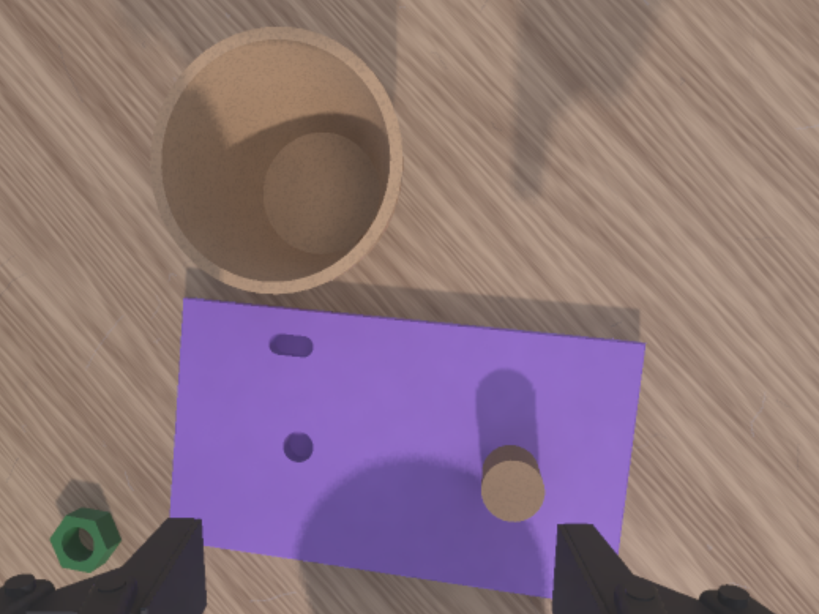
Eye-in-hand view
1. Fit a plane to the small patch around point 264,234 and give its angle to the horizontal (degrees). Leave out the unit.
74
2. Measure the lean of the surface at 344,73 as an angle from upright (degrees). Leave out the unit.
9
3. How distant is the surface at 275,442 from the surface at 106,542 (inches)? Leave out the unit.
3
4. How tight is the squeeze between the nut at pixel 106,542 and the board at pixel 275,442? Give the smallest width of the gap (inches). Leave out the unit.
1
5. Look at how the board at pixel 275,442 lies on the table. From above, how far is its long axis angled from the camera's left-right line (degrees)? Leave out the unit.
5
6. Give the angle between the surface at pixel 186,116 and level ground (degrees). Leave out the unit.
82
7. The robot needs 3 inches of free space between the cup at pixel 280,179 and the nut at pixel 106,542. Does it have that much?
yep
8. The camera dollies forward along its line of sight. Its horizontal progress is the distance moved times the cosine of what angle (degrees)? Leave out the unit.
83
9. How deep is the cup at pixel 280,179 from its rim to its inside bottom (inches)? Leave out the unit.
2
